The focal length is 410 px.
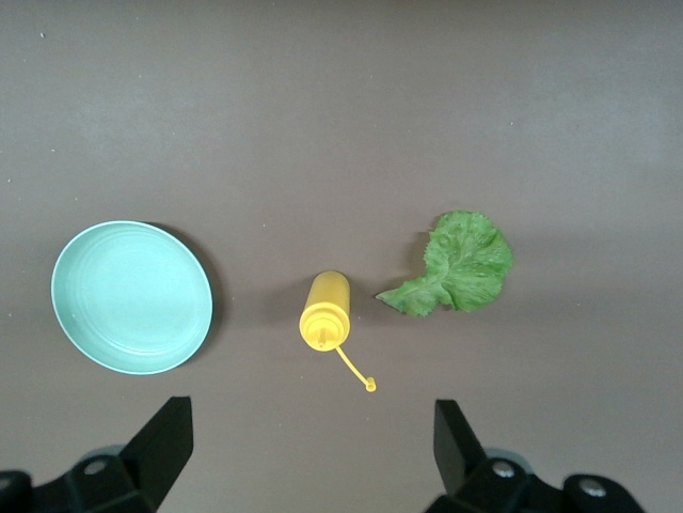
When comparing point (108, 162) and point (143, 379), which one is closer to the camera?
point (108, 162)

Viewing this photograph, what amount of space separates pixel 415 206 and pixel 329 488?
16.42 inches

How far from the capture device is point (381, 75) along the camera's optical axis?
46.4 centimetres

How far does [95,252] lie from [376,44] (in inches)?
16.37

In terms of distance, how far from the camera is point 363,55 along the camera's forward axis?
46.0 cm

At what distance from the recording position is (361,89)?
1.536 ft

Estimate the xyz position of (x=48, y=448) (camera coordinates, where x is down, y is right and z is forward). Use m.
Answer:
(0.269, -0.419, 0.580)

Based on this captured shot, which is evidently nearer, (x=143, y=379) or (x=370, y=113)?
(x=370, y=113)

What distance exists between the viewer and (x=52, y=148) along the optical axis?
0.49 metres

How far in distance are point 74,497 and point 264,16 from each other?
483mm

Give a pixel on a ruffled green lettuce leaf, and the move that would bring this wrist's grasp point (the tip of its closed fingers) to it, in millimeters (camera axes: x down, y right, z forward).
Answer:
[453, 265], offset (-51, 143, 337)

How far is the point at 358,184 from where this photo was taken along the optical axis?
19.38 inches

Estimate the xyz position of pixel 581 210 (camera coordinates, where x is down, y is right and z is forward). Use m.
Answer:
(-0.058, 0.285, 0.493)

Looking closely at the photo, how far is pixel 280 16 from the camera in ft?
1.49

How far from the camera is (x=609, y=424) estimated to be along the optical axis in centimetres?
55.7

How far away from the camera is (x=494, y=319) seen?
52.7 centimetres

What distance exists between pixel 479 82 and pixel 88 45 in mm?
446

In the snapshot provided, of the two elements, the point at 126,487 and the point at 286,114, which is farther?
the point at 286,114
